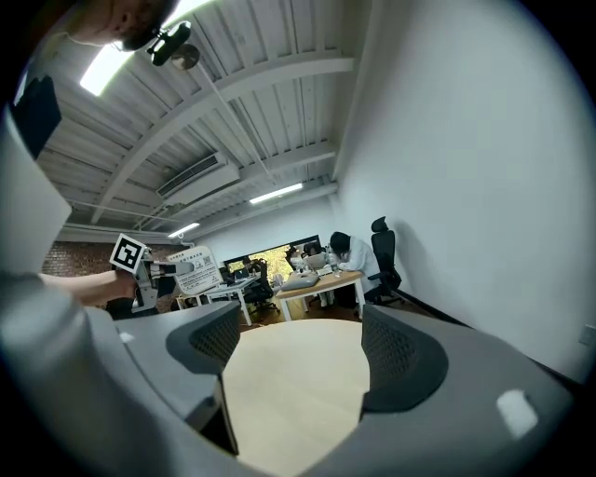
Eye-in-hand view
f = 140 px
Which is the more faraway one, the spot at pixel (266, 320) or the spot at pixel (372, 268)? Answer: The spot at pixel (266, 320).
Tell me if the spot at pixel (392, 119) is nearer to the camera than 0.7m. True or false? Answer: False
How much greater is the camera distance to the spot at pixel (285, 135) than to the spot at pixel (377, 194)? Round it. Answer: Roughly 0.3m farther from the camera.
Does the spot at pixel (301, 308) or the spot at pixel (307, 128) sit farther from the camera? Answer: It's the spot at pixel (301, 308).
